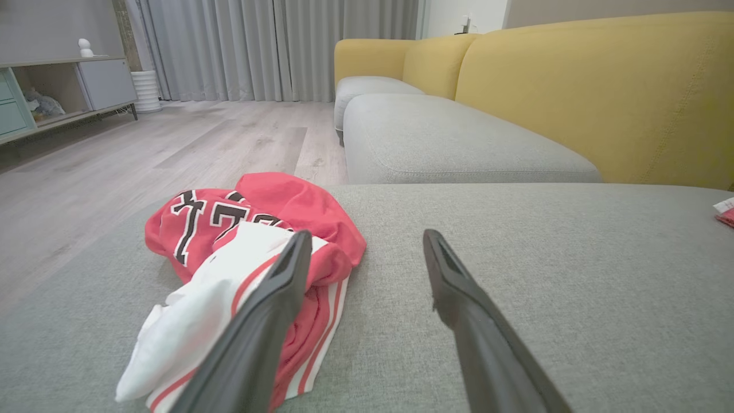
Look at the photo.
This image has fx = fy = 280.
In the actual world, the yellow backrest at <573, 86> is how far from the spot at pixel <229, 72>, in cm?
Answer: 341.7 cm.
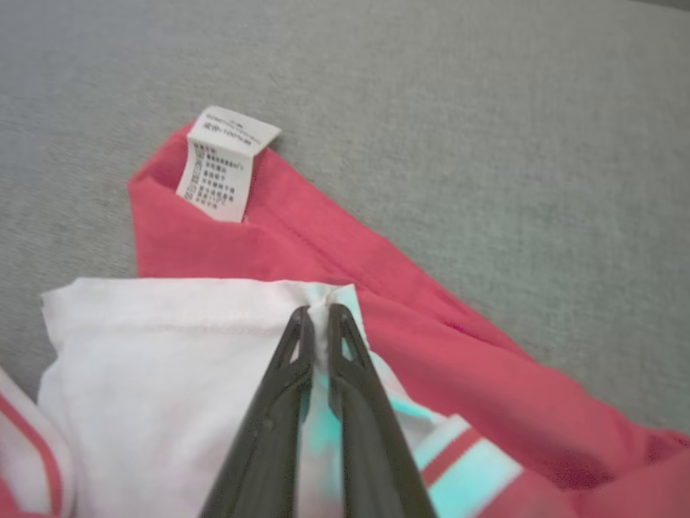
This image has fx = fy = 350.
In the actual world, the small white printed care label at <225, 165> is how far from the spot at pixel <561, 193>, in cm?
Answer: 12.3 cm.
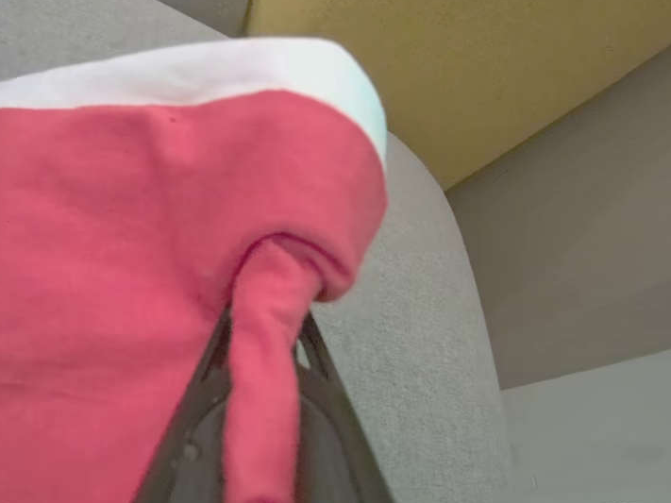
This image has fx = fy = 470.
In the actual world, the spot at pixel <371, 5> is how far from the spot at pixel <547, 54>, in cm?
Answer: 16.4 cm.
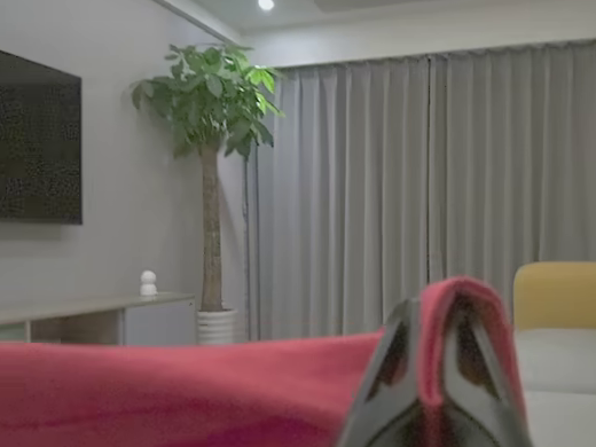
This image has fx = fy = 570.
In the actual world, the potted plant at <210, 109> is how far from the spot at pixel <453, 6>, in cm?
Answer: 167.5 cm.
